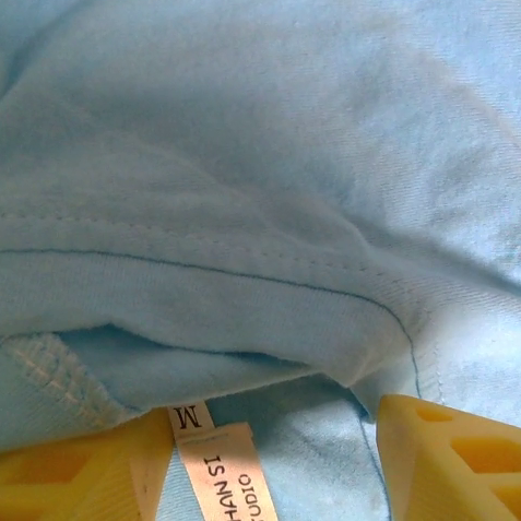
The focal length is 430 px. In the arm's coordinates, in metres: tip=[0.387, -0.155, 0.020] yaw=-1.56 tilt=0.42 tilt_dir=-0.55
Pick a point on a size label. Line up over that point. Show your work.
Size label: pixel (222, 468)
Going straight down, the gripper lands at: (262, 397)
Error right in the image: about -0.010 m
Error up in the image: about -0.018 m
Image right, in the arm's axes = (cos(yaw), sin(yaw)) = (cos(-1.56), sin(-1.56)) = (0.011, -1.000)
Image up, in the arm's axes = (-sin(yaw), cos(yaw)) = (1.000, 0.011)
Move = error right * image right + error up * image up = -0.010 * (0.011, -1.000) + (-0.018) * (1.000, 0.011) = (-0.018, 0.010) m
Target = tip + move = (0.387, -0.155) + (-0.018, 0.010) = (0.369, -0.145) m
Length of the move = sqrt((-0.018)^2 + 0.010^2) = 0.021 m
Lined up to begin with (within 0.02 m)? 0.021 >= 0.02, so no
